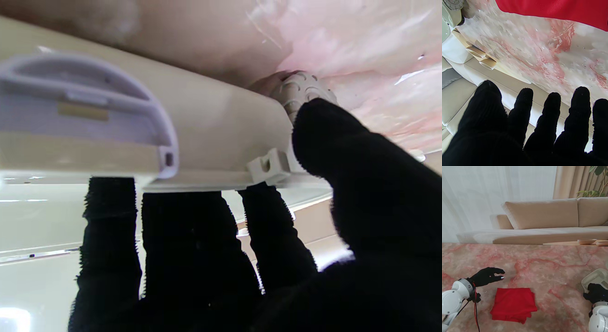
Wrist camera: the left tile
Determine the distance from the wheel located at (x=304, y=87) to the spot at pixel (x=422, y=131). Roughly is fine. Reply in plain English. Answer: Taking depth into account, the wheel located at (x=304, y=87) and the spot at pixel (x=422, y=131) are 10 inches apart.
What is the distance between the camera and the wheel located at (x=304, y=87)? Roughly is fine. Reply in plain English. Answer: The estimated depth of the wheel located at (x=304, y=87) from the camera is 5 inches.
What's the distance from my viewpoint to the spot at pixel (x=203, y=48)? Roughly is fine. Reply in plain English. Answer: The camera's distance to the spot at pixel (x=203, y=48) comes out to 5 inches.
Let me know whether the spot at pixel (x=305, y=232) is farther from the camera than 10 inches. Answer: Yes.
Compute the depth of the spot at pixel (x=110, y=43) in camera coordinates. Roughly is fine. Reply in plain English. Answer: Judging by eye, the spot at pixel (x=110, y=43) is 4 inches from the camera.
